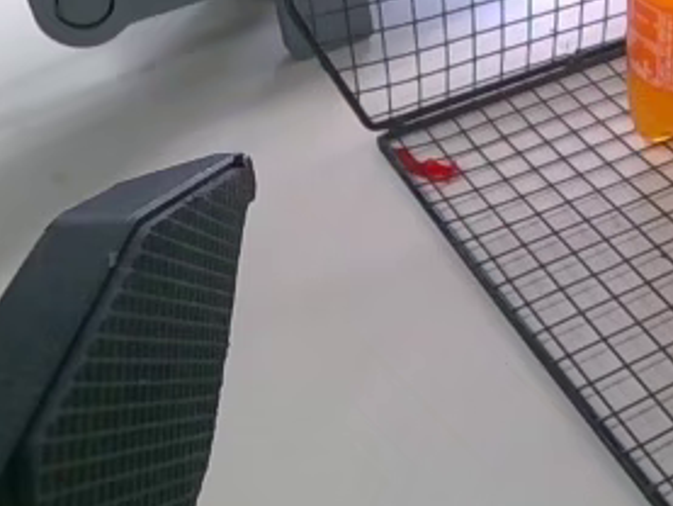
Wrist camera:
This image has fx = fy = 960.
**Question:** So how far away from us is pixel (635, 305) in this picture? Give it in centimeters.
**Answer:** Depth: 30 centimeters.

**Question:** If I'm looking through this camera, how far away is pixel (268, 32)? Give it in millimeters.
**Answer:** I'd say 488 millimeters.

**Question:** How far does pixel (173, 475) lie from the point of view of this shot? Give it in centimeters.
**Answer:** It's roughly 8 centimeters from the lens.

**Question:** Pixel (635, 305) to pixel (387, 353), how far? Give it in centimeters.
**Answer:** Approximately 8 centimeters.

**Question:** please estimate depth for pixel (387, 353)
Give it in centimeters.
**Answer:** 31 centimeters, roughly.

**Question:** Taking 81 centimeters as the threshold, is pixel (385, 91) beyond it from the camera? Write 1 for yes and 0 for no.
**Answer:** 0

